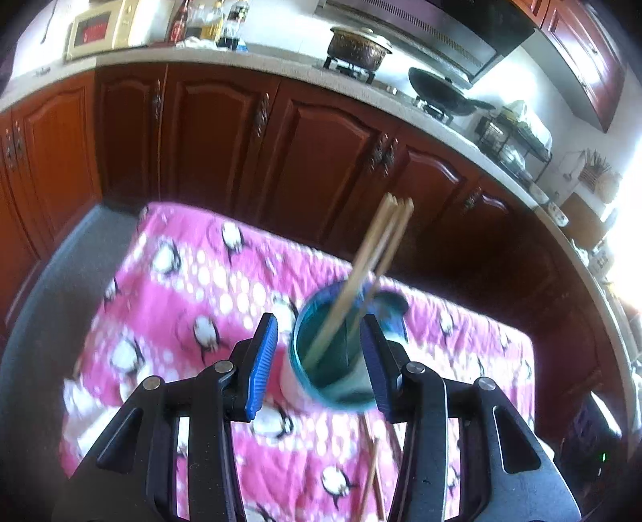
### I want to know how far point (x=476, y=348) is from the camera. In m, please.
0.394 meters

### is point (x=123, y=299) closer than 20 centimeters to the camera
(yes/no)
No

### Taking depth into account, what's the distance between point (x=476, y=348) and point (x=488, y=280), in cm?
85.7 centimeters

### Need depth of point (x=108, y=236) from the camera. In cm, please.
83.0 centimeters

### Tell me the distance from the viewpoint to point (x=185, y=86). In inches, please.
22.3 inches

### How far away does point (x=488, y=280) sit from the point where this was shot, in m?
1.041 meters

